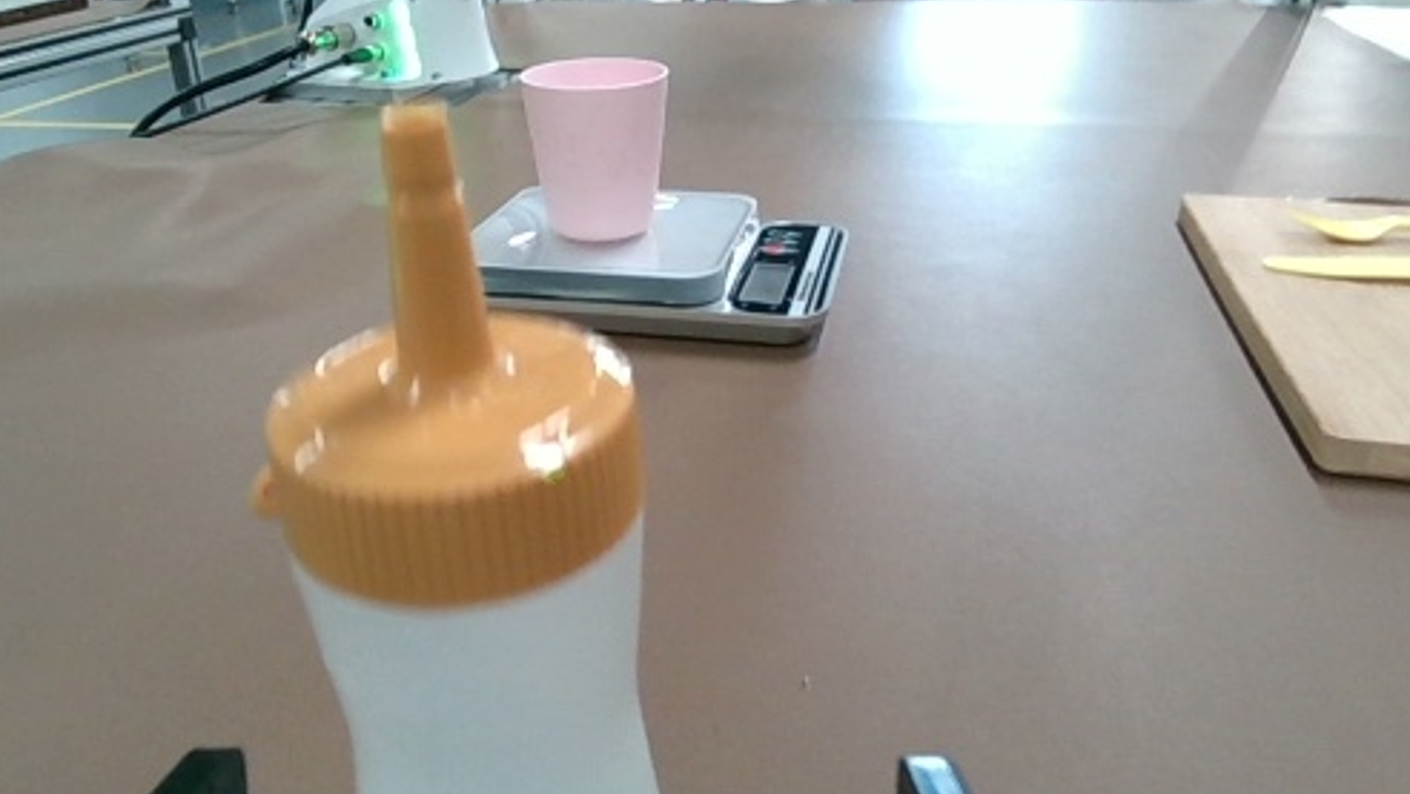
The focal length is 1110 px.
The scale @ x=715, y=270 stays put while the orange cap @ x=454, y=457 is moved to it. Is that move closer to the camera or farther from the camera? Answer in JSON.

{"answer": "farther"}

the move from the scale @ x=715, y=270 to the cup @ x=594, y=110 in camera left/right, up/down, forward/back? Report lengths in centimetres. Use signs: + is right and up and forward. Answer in JSON.

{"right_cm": -5.9, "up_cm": 7.8, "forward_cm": -0.9}

The scale @ x=715, y=270 doesn't move. Which way, right or left, does the orange cap @ x=454, y=457 need to travel in the image to reach it? Answer in JSON.

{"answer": "right"}

Up or down in the image: which way must the orange cap @ x=454, y=457 move to reach the scale @ x=715, y=270? Answer in JSON.

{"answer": "up"}

Is the cup @ x=594, y=110 broader than 16 centimeters? Answer in JSON.

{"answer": false}

